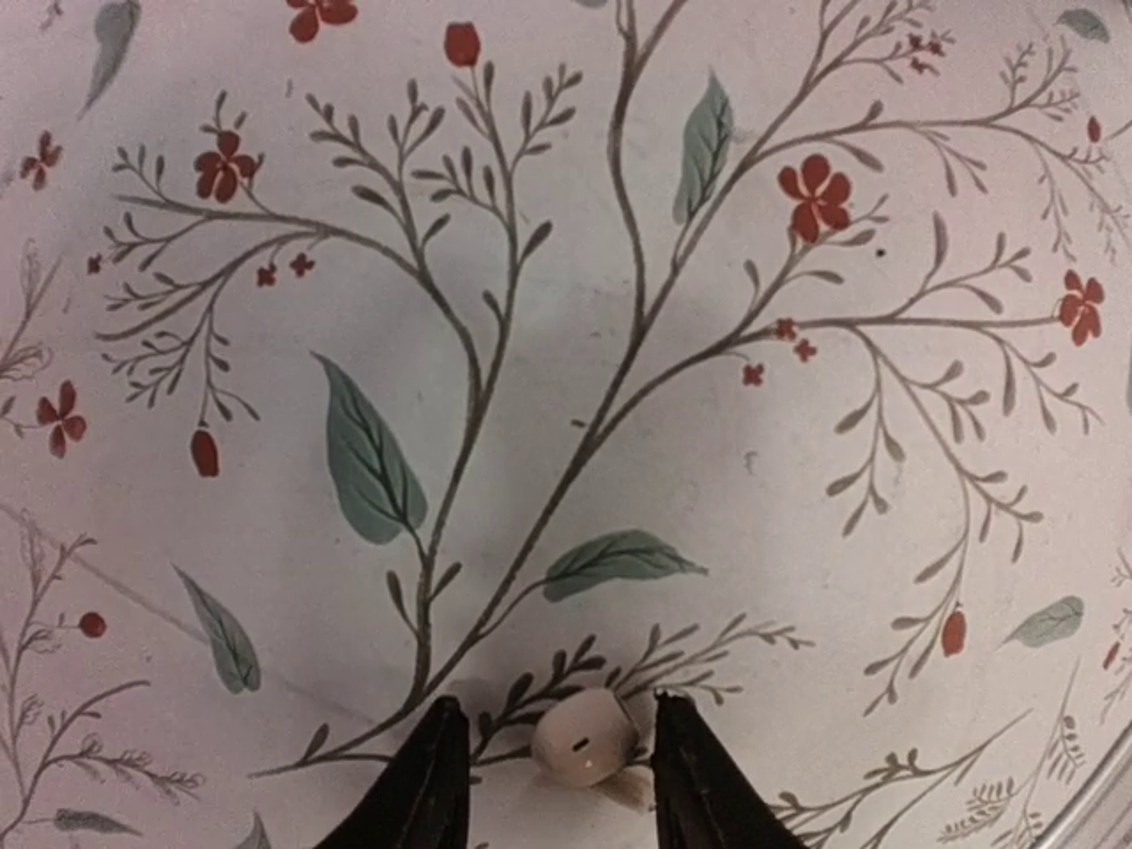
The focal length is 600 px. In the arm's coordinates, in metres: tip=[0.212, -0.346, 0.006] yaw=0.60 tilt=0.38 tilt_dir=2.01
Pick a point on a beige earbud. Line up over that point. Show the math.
Beige earbud: pixel (584, 741)
Spot straight below the gripper: (562, 721)
Gap right in the picture ≈ 0.004 m
Gap up in the picture ≈ 0.000 m
Picture right, in the arm's axes = (cos(yaw), sin(yaw)) = (cos(0.60), sin(0.60)) = (0.825, 0.565)
Picture up, in the arm's axes = (-sin(yaw), cos(yaw)) = (-0.565, 0.825)
Move = gap right × picture right + gap up × picture up = 0.004 × (0.825, 0.565) + 0.000 × (-0.565, 0.825) = (0.003, 0.002) m
New position = tip + move = (0.212, -0.346) + (0.003, 0.002) = (0.215, -0.344) m
Distance to move = √(0.003² + 0.002²) = 0.004 m
Lined up before the move (within 0.02 m)? 0.004 < 0.02, so yes
